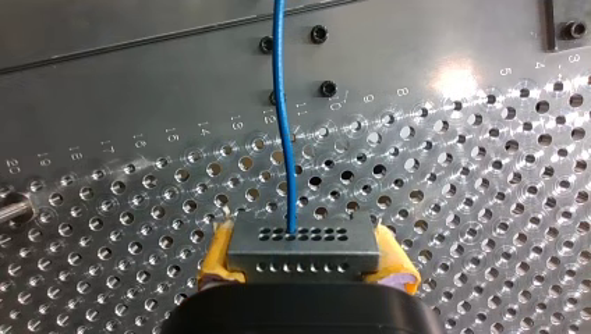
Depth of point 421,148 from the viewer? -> 10.1 inches.
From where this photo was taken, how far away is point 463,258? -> 10.6 inches.
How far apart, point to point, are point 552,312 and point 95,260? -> 11.8 inches.
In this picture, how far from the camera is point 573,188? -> 10.2 inches.
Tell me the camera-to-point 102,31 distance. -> 9.5 inches.
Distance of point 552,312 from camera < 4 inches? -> No.
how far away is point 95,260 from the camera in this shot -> 10.6 inches.
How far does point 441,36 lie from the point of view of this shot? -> 9.5 inches.
